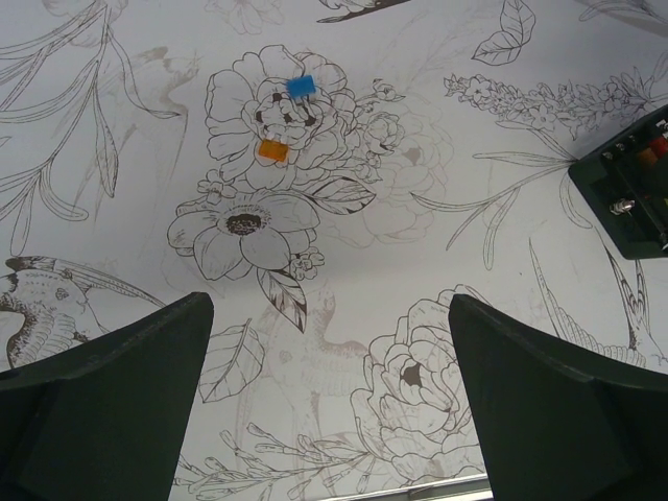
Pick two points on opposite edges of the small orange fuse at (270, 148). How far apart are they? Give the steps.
True size ≈ 1.9 cm
Edges: (260, 145), (287, 154)
Size in pixels = √((287 - 260)² + (154 - 145)²) = 28 px
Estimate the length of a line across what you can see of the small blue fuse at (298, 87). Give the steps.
True size ≈ 1.8 cm
Edges: (288, 91), (313, 83)
Size in pixels = √((313 - 288)² + (91 - 83)²) = 26 px
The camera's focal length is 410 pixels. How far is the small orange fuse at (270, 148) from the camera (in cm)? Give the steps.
Distance = focal length × true size / size in pixels = 410 × 1.9 / 28 = 27.8 cm
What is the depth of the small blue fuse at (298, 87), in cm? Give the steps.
Distance = focal length × true size / size in pixels = 410 × 1.8 / 26 = 28.4 cm
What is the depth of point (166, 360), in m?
0.11
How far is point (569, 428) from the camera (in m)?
0.07
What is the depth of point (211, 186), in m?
0.28
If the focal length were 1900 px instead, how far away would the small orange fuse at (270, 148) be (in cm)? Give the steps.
Distance = focal length × true size / size in pixels = 1900 × 1.9 / 28 = 128.9 cm
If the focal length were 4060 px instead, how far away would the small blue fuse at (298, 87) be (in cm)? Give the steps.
Distance = focal length × true size / size in pixels = 4060 × 1.8 / 26 = 281.1 cm
